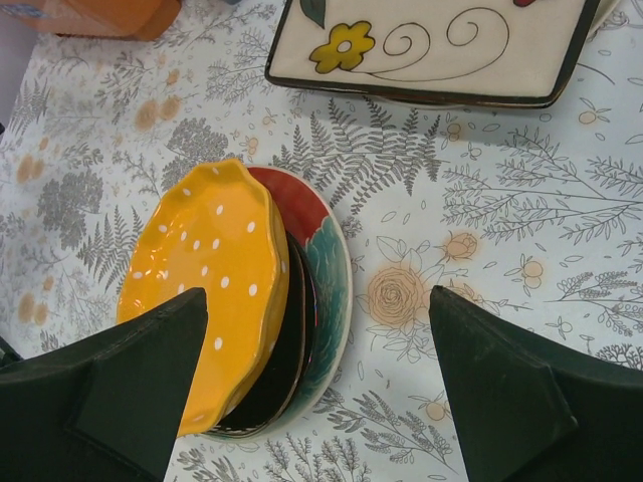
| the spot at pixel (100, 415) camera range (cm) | 8 |
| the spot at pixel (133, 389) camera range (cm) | 9 |
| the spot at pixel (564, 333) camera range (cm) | 22 |
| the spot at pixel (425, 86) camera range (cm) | 24 |
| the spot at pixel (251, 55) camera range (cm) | 39 |
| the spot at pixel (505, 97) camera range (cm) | 21 |
